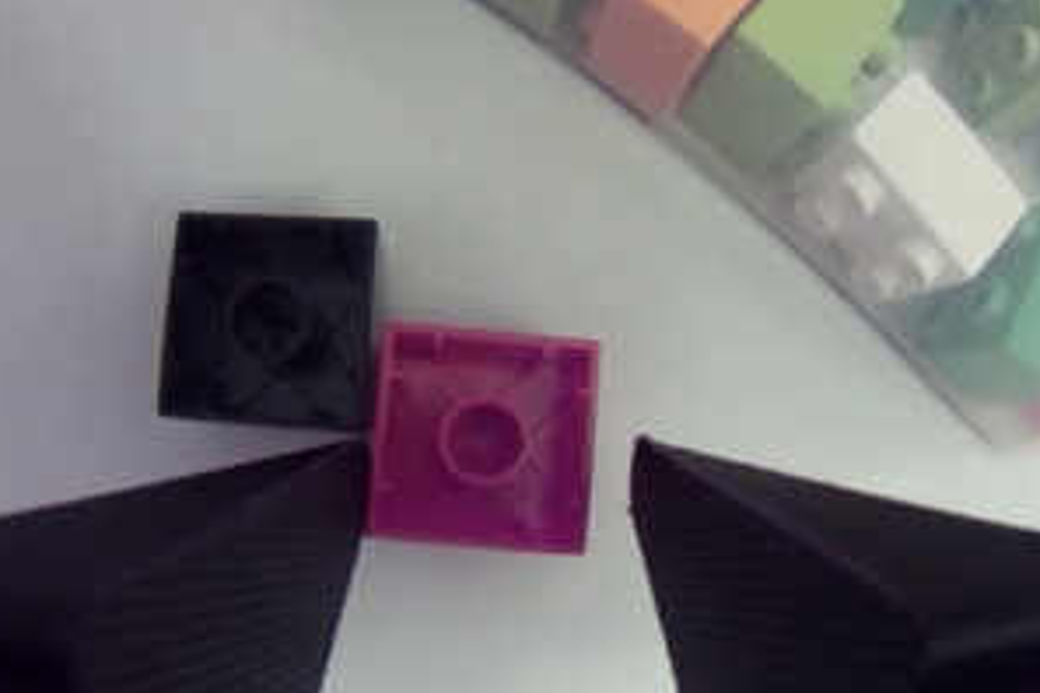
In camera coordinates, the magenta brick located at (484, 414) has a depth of 0.116 m.
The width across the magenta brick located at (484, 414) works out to 0.032 m.
